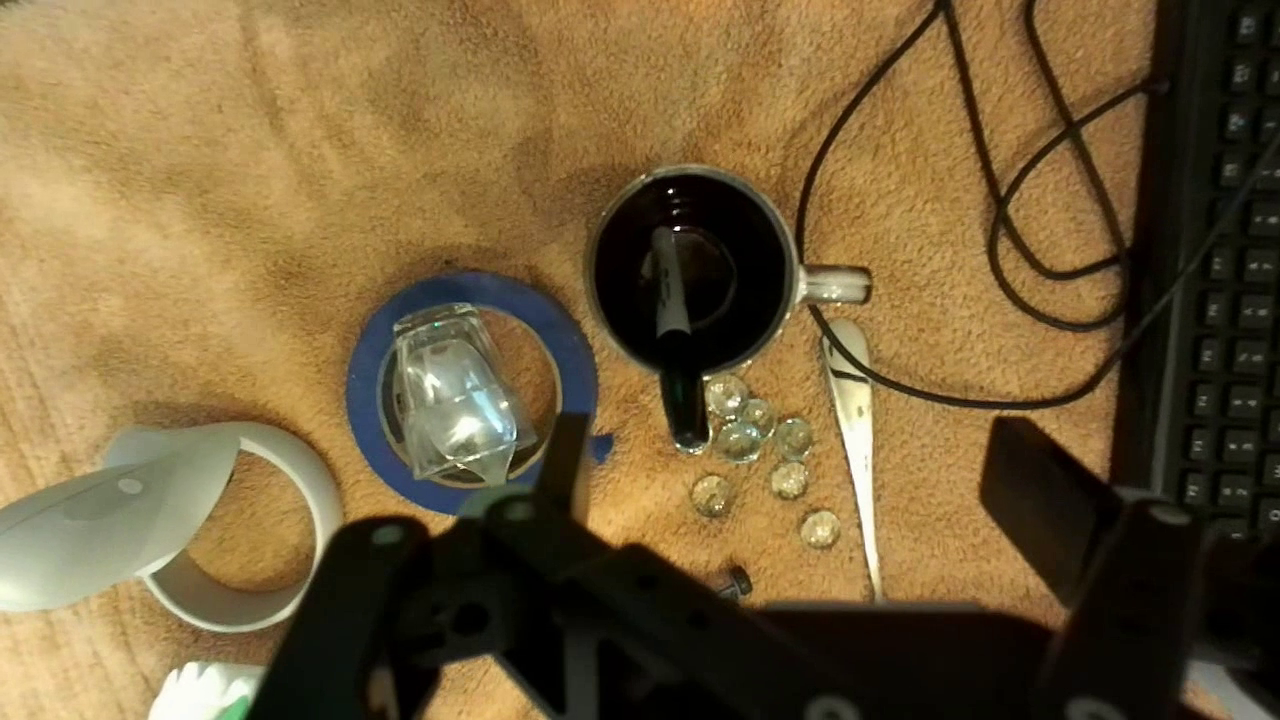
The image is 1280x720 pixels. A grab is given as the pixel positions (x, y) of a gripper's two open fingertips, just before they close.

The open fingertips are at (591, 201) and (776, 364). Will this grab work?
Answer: Yes

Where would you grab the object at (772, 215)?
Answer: [[615, 173], [790, 351]]

